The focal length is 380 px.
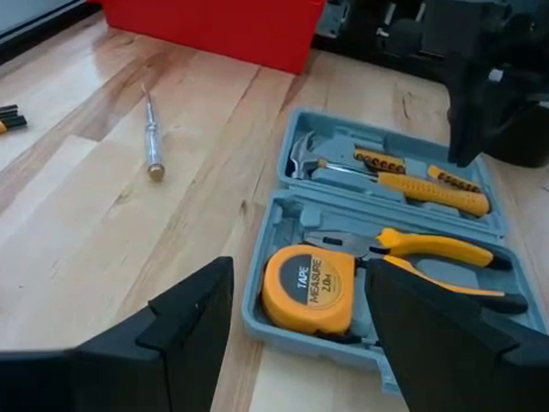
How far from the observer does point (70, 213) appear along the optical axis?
0.28 metres

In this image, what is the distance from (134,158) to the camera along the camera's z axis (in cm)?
33.0

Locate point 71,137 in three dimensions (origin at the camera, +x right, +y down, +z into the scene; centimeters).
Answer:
(-18.0, -6.1, 33.5)

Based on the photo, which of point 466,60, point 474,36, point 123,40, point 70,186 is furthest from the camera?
point 123,40

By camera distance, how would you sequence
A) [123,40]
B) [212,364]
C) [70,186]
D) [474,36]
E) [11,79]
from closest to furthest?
[212,364] → [474,36] → [70,186] → [11,79] → [123,40]

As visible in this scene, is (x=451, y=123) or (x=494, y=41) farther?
(x=451, y=123)

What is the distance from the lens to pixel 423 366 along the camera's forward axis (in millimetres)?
77

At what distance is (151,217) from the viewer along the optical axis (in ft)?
0.95

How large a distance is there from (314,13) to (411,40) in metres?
0.16

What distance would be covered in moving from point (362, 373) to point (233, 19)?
16.06 inches

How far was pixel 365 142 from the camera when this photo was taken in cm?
39.2

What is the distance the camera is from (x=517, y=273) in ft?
0.95

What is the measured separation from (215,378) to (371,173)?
28.8cm

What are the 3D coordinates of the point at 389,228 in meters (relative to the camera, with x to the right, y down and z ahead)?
(0.087, 0.017, 0.288)

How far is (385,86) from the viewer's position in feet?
1.73

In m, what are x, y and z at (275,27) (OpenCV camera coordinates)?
(0.001, -0.214, 0.453)

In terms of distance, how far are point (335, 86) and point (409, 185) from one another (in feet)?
0.71

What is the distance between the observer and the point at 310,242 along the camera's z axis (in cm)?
27.1

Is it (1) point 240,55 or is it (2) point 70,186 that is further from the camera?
(1) point 240,55

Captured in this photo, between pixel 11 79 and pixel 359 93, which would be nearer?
pixel 11 79

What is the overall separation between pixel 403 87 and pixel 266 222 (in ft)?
1.20

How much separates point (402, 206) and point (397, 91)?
0.26 meters

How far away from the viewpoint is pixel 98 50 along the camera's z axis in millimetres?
451
